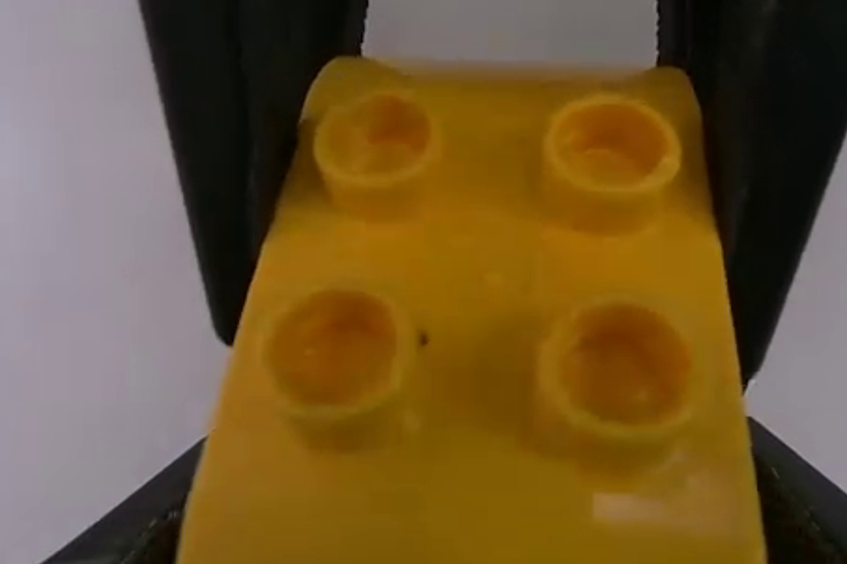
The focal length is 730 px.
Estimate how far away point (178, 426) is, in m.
0.10
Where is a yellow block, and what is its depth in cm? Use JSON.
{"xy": [481, 436], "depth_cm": 4.9}
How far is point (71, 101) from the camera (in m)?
0.14
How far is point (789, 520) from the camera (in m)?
0.07
